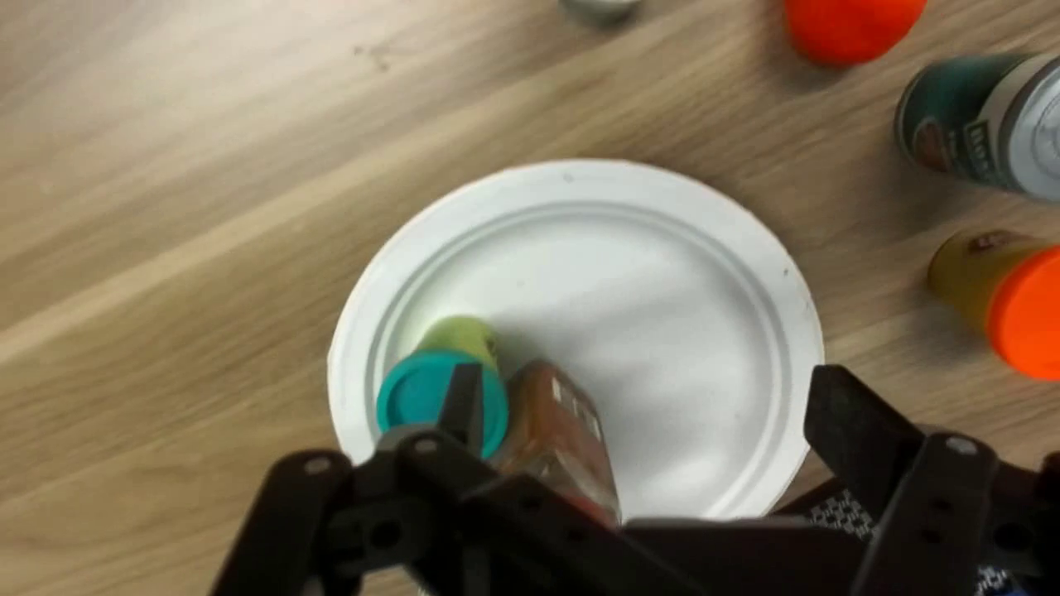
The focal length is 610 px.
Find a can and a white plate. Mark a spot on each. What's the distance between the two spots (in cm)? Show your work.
Can: at (977, 124), depth: about 19.9 cm
White plate: at (679, 290), depth: about 27.0 cm
Offset in the image plane: about 9.7 cm
Depth offset = 27.0 - 19.9 = 7.1 cm
Straight-line distance = sqrt(offset in the image plane^2 + depth offset^2) = sqrt(9.7^2 + 7.1^2) = 12.0 cm
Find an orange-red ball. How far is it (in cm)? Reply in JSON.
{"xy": [853, 26], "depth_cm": 19.7}
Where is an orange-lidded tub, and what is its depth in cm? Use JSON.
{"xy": [1010, 290], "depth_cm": 21.7}
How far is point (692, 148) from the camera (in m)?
0.250
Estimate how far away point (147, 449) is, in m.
0.309
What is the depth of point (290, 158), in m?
0.255
